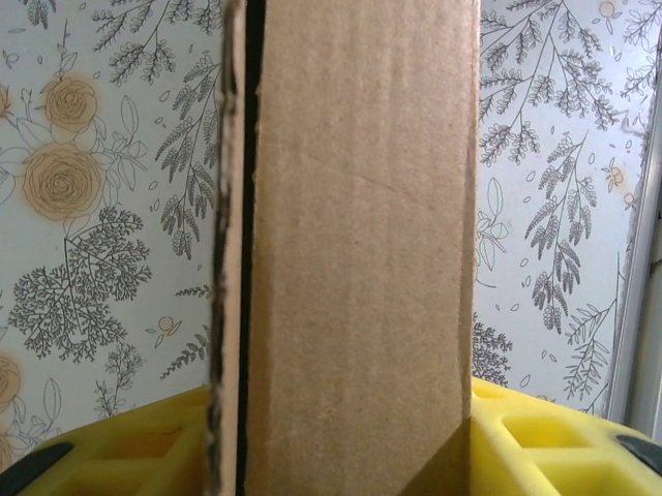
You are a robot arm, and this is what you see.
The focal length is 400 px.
[request] What is the depth value of the point at (498, 298)?
[reply] 21.7 cm
[request] Judging from the image, how far is the point at (543, 127) from the point at (602, 233)?
[reply] 6.7 cm
[request] How far away from the viewer does the point at (591, 166) sit?
[reply] 22.3 cm
[request] I'd like the distance from the camera to the point at (183, 31).
[reply] 21.3 cm
[request] Tell me: the point at (410, 121) or the point at (602, 233), which is nearer the camera?
[reply] the point at (410, 121)
